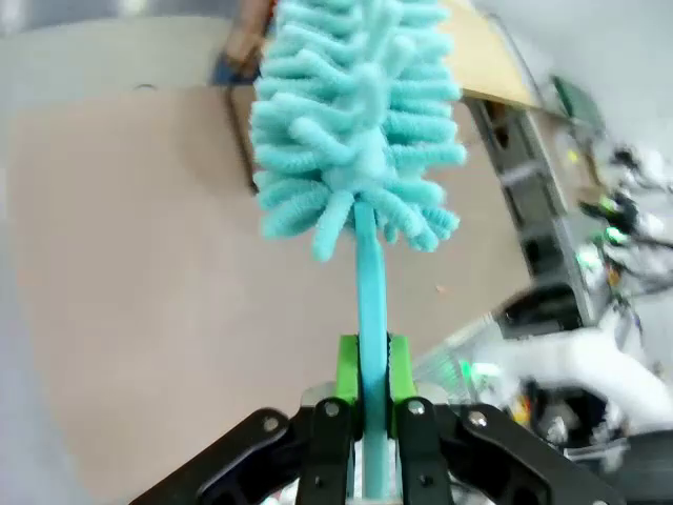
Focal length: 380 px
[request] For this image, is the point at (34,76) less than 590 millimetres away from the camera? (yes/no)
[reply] No
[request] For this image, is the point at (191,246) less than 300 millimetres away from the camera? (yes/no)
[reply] No
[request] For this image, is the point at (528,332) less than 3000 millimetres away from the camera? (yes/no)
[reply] Yes
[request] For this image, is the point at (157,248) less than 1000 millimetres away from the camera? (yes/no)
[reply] Yes
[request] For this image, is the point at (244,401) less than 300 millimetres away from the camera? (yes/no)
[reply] No
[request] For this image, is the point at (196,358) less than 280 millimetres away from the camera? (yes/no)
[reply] No
